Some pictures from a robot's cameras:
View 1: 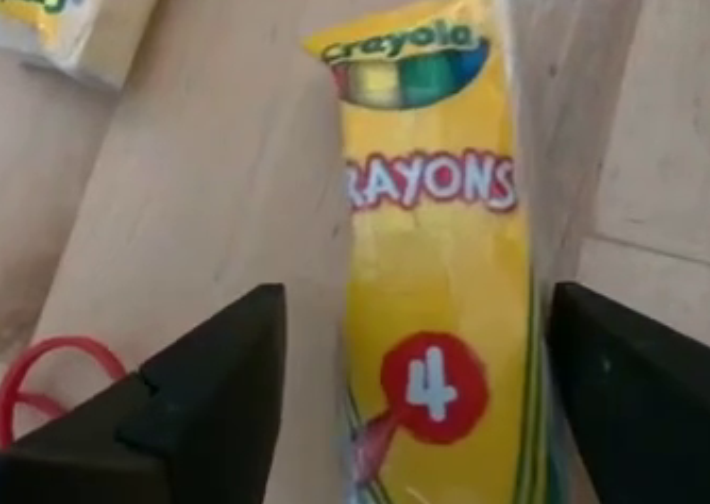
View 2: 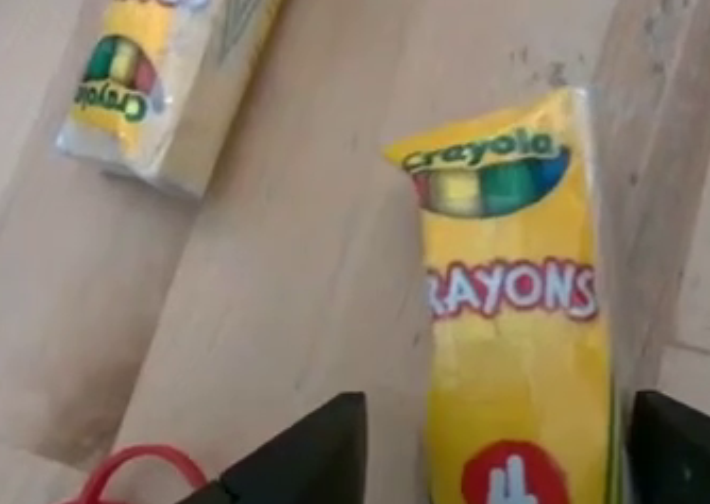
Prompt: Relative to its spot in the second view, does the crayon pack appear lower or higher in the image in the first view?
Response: higher

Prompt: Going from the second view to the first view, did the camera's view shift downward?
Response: yes

